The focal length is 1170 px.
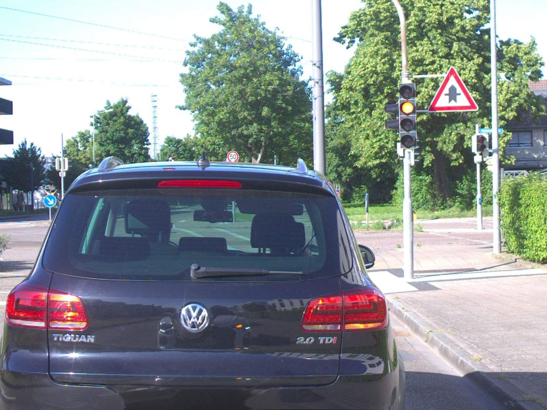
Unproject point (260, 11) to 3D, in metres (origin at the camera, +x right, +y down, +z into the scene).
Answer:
(-0.77, -11.27, 68.65)

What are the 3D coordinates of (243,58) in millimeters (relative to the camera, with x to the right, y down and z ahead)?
(-1708, -8354, 67091)

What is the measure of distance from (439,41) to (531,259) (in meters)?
28.7

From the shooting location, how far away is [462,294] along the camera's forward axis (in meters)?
16.3

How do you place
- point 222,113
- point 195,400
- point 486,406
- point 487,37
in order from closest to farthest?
point 195,400 → point 486,406 → point 487,37 → point 222,113

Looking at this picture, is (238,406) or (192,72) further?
(192,72)

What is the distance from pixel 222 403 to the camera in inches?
184

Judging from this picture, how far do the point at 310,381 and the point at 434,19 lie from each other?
158ft

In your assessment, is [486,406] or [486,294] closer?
[486,406]

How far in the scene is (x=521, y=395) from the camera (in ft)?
27.5

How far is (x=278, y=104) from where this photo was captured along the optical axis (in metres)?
70.0

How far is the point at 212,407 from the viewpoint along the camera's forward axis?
473cm

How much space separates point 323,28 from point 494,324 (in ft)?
131

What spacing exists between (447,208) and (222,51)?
21247mm

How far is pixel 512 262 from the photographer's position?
22.0 metres

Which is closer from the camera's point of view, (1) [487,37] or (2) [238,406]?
(2) [238,406]

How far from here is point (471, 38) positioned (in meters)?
50.7

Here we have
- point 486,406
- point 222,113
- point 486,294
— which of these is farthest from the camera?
point 222,113

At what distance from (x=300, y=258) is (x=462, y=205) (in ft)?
157

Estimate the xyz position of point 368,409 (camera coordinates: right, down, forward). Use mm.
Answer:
(377, 809, 4661)

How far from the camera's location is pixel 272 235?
15.6 feet

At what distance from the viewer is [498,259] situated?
2272 cm

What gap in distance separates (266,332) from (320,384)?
0.97 ft
